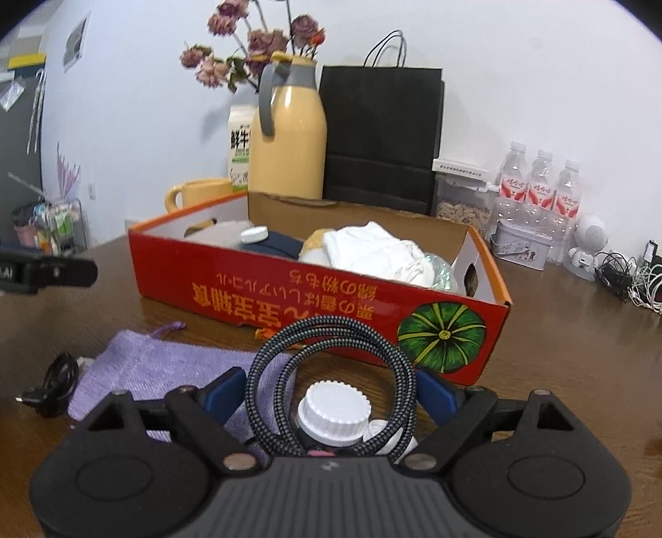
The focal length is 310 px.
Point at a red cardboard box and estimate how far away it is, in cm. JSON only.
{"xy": [449, 333], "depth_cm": 18.8}
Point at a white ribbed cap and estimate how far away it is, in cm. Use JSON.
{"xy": [334, 411], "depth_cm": 13.8}
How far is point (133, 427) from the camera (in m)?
0.063
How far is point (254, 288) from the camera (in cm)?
22.0
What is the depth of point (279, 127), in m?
0.436
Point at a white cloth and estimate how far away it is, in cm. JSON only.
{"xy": [368, 251], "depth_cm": 25.1}
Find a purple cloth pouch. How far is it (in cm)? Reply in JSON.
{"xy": [143, 365], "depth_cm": 18.1}
